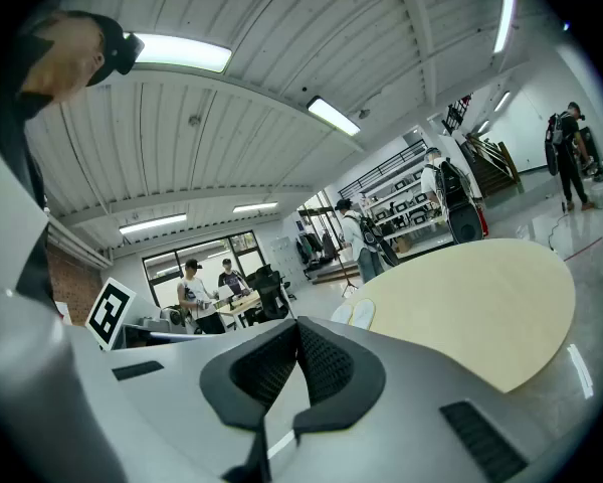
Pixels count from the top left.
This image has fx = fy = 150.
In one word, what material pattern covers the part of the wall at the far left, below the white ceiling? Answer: Brick
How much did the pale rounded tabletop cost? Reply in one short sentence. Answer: I can't tell its price from the picture.
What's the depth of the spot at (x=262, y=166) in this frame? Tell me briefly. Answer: 2.71 meters from the camera.
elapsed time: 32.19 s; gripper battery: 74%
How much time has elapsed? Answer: 32.19 s
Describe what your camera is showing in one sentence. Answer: A fisheye view of a bright workshop-like room shows dark gripper jaws in front, a pale rounded tabletop, several people standing around, some wearing backpacks, and shelves in the background.
